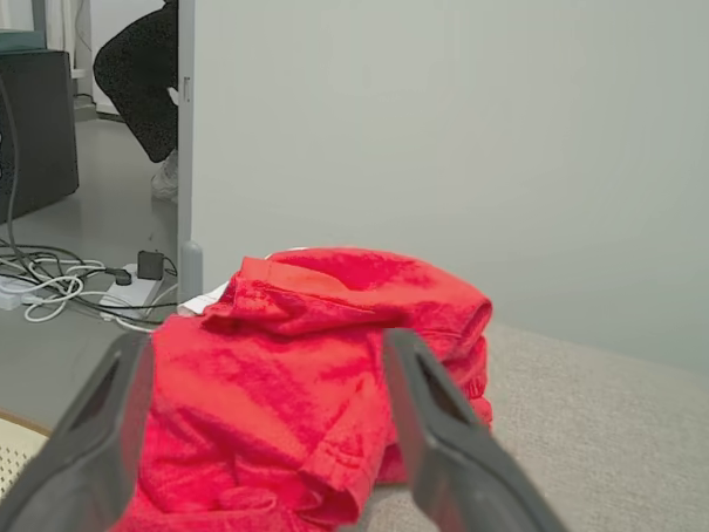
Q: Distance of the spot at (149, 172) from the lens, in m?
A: Approx. 2.250 meters.
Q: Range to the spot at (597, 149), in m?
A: Approx. 0.733 meters.
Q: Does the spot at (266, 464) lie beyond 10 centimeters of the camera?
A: Yes.
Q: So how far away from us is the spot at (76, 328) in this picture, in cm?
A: Approx. 115.1 centimeters.
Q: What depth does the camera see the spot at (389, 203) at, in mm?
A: Approx. 836 millimeters.
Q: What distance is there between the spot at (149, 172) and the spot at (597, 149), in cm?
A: Approx. 189.3 centimeters.
